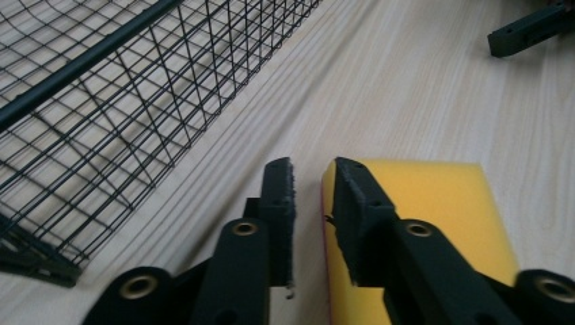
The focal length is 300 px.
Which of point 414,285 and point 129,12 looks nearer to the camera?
point 414,285

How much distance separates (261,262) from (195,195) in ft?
0.306

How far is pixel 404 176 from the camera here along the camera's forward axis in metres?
0.128

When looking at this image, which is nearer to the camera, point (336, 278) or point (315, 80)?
point (336, 278)

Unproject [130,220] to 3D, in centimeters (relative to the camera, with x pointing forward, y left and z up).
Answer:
(13.4, 7.2, -2.6)

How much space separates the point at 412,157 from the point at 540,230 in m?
0.074

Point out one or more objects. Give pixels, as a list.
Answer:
- narrow slit (330,218)
- sponge (434,217)

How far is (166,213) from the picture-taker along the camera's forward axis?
138mm

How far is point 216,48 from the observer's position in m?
0.191

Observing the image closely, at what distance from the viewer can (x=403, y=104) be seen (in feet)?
0.613

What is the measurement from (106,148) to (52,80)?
0.090 meters

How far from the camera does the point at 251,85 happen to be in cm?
18.0

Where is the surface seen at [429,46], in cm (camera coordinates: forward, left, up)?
(21.7, -10.5, 8.6)

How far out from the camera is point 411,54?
0.690 feet

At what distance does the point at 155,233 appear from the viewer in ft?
0.435

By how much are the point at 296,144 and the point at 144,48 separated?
0.382ft

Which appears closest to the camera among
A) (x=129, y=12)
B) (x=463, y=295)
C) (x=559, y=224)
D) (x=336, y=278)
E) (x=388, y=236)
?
(x=463, y=295)

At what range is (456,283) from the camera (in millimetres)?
53
